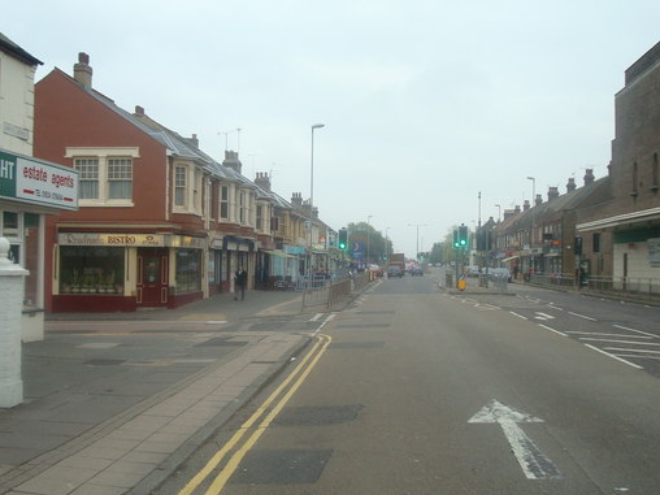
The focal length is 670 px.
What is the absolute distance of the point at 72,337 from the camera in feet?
58.3

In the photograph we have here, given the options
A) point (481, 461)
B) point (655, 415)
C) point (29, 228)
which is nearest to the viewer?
point (481, 461)

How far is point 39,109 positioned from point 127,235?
6.49 metres

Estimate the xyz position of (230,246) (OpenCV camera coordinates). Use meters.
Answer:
(-5.23, -0.07, 35.38)

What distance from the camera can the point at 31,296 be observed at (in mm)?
15864

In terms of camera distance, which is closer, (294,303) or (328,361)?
(328,361)

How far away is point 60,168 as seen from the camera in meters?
14.9

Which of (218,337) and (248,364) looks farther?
(218,337)

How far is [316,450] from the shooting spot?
6.82 metres

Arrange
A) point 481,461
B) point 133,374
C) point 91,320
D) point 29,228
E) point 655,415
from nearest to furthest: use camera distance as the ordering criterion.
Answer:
point 481,461 < point 655,415 < point 133,374 < point 29,228 < point 91,320

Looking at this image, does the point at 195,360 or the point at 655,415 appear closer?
the point at 655,415

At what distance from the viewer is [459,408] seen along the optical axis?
8.59 m

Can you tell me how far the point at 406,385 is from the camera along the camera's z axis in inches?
408

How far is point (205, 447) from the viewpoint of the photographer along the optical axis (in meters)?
7.04

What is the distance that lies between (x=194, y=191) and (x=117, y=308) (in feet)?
19.5

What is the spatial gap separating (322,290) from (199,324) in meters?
18.4

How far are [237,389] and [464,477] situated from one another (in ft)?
16.6

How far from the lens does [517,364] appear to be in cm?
1224

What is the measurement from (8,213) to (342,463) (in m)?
11.3

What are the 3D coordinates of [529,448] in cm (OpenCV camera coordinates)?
(200, 202, 667)

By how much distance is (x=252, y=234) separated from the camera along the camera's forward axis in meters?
39.3

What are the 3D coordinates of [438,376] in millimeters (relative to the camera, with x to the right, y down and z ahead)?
(1812, 2149, 11151)

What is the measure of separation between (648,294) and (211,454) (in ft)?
105
